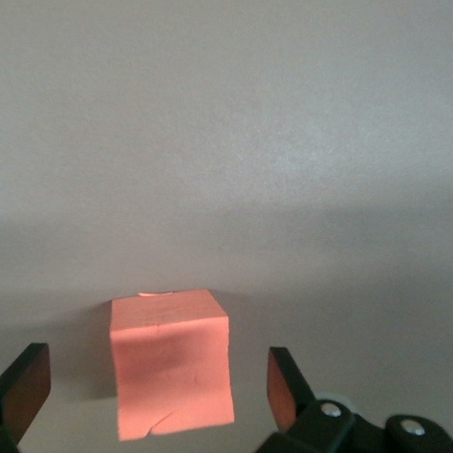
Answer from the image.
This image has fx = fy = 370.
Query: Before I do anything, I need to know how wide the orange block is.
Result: about 0.058 metres
